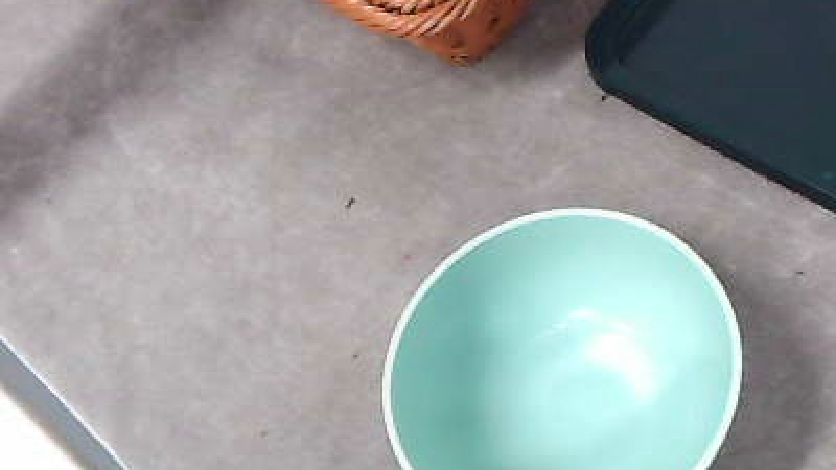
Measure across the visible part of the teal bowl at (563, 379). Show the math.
Physical size ~ 12.2 cm
Opposite edges: (383, 379), (740, 379)
Size in the image = 740 - 383 = 357 px
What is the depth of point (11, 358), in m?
0.458
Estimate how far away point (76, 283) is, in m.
0.459
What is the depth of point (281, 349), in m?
0.411
